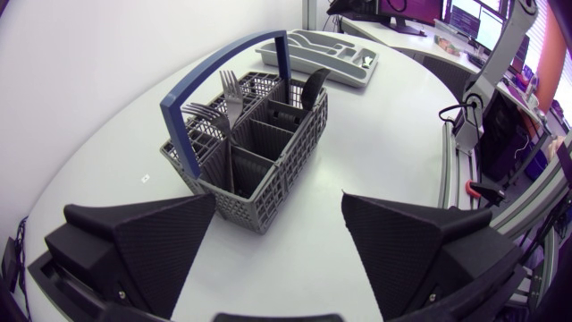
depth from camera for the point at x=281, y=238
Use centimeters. 26.7 cm
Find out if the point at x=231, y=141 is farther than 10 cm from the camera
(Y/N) Y
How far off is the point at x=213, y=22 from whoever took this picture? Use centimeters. 72.0 cm
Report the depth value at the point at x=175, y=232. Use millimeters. 66 mm
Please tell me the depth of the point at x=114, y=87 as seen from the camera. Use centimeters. 49.5 cm
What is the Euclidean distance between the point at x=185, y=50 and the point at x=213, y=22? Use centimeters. 17.8 cm
